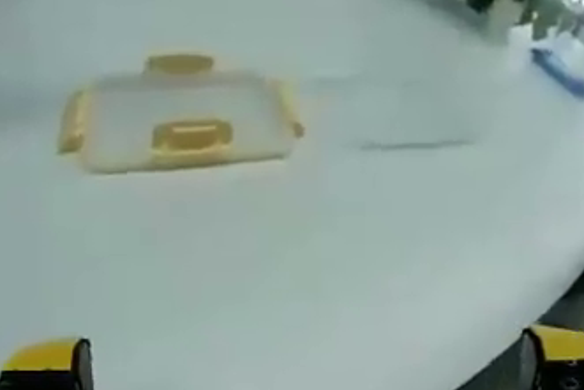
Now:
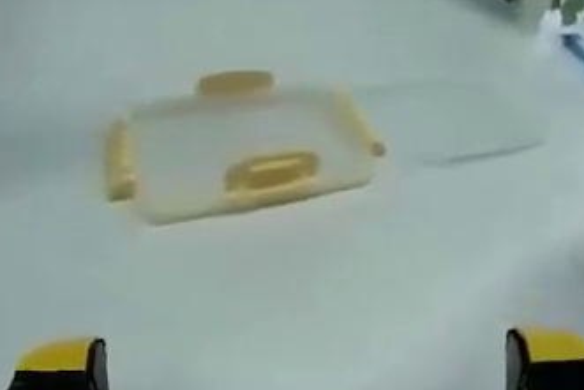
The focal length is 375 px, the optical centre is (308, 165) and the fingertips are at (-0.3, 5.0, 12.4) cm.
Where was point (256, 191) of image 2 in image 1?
[178, 151]
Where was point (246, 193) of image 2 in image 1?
[168, 152]
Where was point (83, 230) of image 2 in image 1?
[35, 174]
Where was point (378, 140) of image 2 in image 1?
[298, 121]
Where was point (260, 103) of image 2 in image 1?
[200, 82]
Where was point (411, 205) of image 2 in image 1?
[324, 179]
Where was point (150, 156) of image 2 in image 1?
[98, 117]
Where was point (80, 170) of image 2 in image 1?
[41, 126]
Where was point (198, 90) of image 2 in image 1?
[146, 67]
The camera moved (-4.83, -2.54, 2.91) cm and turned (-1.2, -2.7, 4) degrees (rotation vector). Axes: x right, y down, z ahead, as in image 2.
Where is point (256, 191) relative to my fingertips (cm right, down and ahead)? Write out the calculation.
Match in image 1: (178, 151)
Lens distortion: too large to triangulate
Estimated depth ~ 23.2 cm
Right of the camera = (x - centre x) * depth / focal length = (256 - 308) * 23.2 / 375 = -3.2 cm
Down from the camera = (y - centre y) * depth / focal length = (191 - 165) * 23.2 / 375 = 1.6 cm
Offset = (right, down, depth) - fingertips = (-3.2, 1.6, 23.2) - (-0.3, 5.0, 12.4) = (-2.9, -3.4, 10.8) cm
Between the fingers? no
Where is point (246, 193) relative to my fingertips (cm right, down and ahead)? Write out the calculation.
Match in image 1: (168, 152)
Lens distortion: too large to triangulate
Estimated depth ~ 23.0 cm
Right of the camera = (x - centre x) * depth / focal length = (246 - 308) * 23.0 / 375 = -3.8 cm
Down from the camera = (y - centre y) * depth / focal length = (193 - 165) * 23.0 / 375 = 1.7 cm
Offset = (right, down, depth) - fingertips = (-3.8, 1.7, 23.0) - (-0.3, 5.0, 12.4) = (-3.5, -3.3, 10.6) cm
Between the fingers? no
